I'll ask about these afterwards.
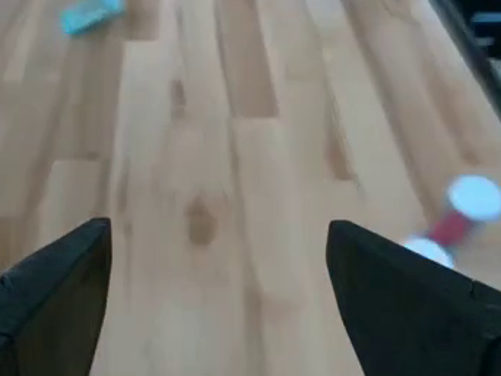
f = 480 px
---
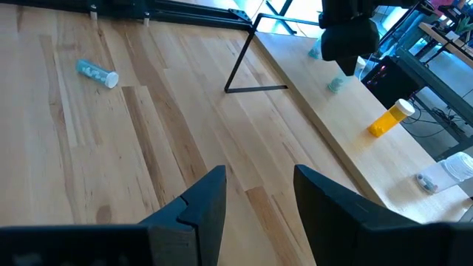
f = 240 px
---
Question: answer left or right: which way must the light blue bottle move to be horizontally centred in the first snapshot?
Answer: right

